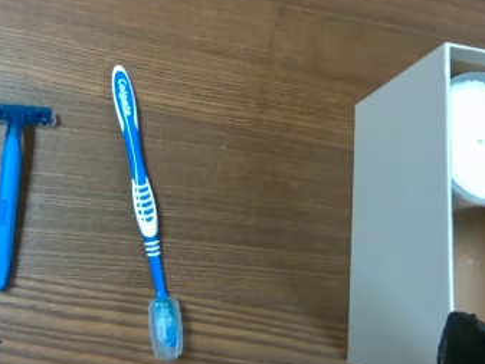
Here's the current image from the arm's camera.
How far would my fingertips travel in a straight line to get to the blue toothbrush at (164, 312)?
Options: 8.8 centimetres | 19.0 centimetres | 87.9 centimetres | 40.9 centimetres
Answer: 19.0 centimetres
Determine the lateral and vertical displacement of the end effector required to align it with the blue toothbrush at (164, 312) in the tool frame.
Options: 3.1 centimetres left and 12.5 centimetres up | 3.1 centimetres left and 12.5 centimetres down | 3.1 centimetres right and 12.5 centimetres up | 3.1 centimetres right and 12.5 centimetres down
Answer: 3.1 centimetres left and 12.5 centimetres down
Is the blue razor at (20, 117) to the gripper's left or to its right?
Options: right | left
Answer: left
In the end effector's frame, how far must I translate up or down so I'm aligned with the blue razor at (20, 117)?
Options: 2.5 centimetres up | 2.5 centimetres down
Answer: 2.5 centimetres down
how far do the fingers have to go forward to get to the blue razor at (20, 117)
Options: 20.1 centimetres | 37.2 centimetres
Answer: 20.1 centimetres
